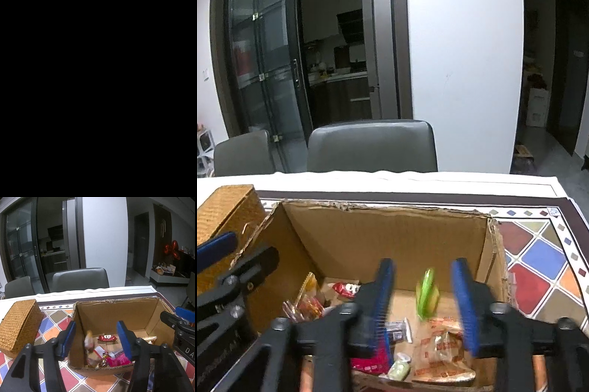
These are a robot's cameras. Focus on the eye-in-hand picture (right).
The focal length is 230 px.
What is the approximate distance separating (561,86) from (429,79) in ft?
8.008

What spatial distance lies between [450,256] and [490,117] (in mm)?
1132

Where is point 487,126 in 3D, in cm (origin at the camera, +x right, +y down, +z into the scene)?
(51.6, -39.2, 116.8)

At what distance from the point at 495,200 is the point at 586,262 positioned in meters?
0.227

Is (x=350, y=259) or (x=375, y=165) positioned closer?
(x=350, y=259)

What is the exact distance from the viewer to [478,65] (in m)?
0.983

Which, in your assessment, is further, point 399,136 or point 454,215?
point 399,136

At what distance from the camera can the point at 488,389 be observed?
0.079 meters

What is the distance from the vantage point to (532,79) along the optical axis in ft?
8.512

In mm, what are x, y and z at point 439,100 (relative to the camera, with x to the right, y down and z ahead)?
(235, -514, 1146)

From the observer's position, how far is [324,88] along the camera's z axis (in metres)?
3.109

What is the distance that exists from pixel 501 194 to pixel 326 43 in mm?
3753

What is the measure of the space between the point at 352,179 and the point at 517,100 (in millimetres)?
1005

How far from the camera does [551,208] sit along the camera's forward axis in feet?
1.299

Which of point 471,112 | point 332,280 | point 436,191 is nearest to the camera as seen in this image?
point 332,280

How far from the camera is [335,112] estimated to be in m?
3.305

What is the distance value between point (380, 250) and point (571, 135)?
2.842 meters

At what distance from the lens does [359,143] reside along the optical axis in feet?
2.012

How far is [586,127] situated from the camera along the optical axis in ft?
5.452

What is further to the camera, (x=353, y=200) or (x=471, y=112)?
(x=471, y=112)

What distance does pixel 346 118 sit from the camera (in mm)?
3334

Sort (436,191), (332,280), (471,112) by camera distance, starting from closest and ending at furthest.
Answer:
(332,280) → (436,191) → (471,112)

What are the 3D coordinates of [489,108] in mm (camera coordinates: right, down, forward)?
(506, -482, 1104)
